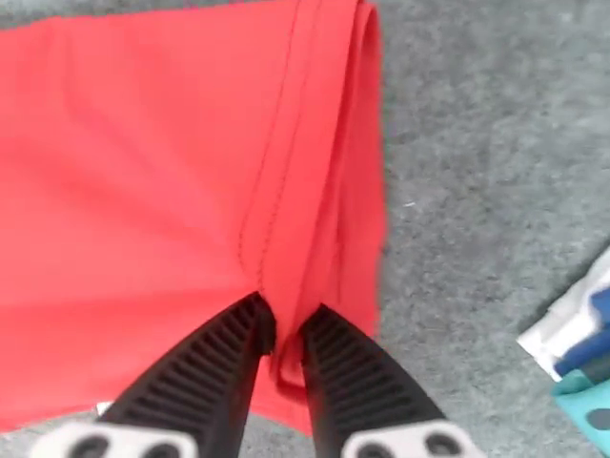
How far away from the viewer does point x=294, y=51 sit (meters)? 0.150 m
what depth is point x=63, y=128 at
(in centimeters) 15.7 cm
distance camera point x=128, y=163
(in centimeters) 16.1 cm
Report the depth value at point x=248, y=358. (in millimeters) 105 mm
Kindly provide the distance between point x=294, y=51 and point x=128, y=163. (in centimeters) 7.4 cm
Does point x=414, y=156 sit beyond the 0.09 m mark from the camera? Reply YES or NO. YES
